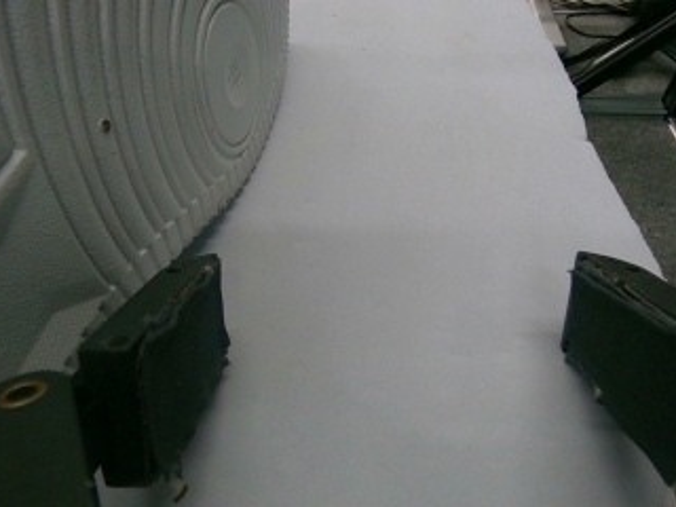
Query: How far does pixel (345, 345) sit from the white mat at (415, 159), in millimeters?
Result: A string stretched from the white mat at (415, 159) to pixel (345, 345) would measure 67 mm.
Query: What distance separates the white mat at (415, 159) from the camera, in millimeters?
Result: Along the camera's viewing axis, the white mat at (415, 159) is 144 mm out.
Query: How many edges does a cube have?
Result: A cube has twelve edges.
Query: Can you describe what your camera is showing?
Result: I see my two dark gripper fingers over a plain pale surface, with a ridged grey object on the left and some floor and dark equipment at the upper right.
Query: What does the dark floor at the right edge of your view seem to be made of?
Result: Carpet
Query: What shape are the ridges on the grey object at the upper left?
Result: Curved, concentric rings
